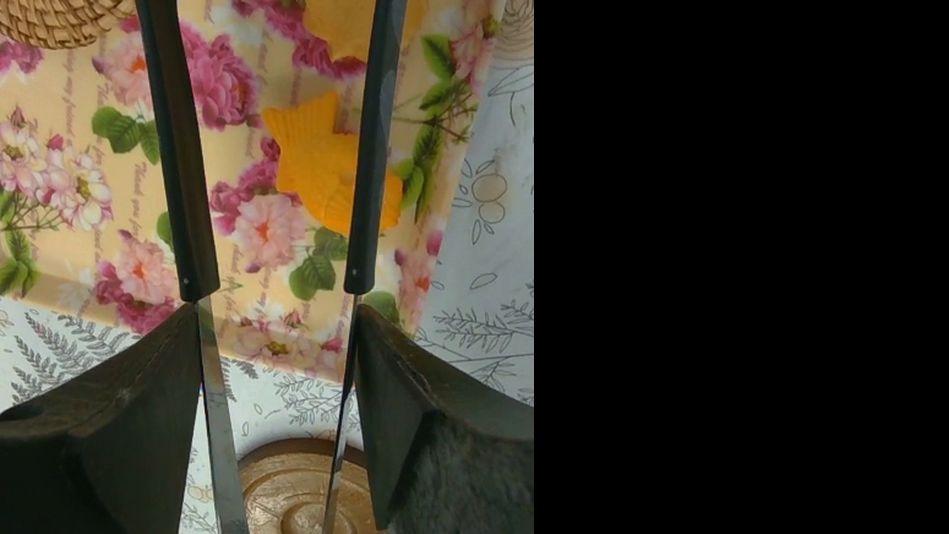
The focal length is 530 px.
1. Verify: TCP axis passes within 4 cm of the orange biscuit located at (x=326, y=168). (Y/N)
Y.
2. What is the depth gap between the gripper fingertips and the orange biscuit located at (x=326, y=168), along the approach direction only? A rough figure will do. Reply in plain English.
Around 6 cm forward.
